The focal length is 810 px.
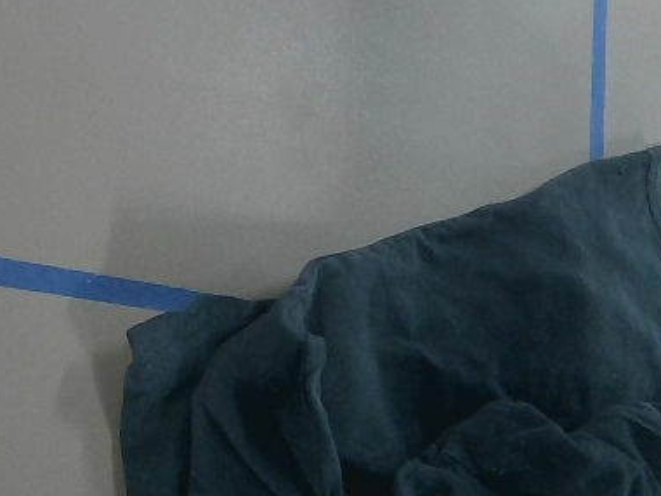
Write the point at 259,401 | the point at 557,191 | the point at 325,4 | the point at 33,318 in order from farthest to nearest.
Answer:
the point at 557,191
the point at 325,4
the point at 259,401
the point at 33,318

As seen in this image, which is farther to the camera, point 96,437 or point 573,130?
point 573,130

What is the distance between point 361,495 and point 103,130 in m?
0.17

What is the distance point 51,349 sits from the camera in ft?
0.91

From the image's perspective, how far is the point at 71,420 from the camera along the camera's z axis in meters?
0.28

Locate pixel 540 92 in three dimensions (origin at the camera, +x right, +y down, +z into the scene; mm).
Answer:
(105, -79, 420)

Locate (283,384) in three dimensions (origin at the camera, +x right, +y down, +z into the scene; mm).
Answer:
(-17, 50, 296)

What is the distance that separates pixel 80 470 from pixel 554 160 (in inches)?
10.84

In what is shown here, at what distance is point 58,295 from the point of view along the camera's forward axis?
28.1 cm

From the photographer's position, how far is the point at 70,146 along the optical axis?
0.948 ft

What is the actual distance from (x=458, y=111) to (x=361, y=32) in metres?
0.06

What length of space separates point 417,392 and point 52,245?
0.16m

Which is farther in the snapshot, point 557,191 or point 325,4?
point 557,191

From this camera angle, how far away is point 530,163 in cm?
41.2

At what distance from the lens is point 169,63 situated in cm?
31.4

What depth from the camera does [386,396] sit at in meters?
0.34

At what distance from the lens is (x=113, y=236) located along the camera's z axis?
0.964 feet

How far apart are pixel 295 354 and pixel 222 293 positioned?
41 mm

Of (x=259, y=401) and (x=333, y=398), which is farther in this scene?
(x=333, y=398)

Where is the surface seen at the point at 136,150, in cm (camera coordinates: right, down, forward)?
(-7.4, -3.7, 30.2)

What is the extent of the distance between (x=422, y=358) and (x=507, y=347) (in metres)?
0.05

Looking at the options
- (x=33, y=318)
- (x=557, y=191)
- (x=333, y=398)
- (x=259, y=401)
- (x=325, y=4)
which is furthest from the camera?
(x=557, y=191)

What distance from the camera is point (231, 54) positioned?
0.33 metres
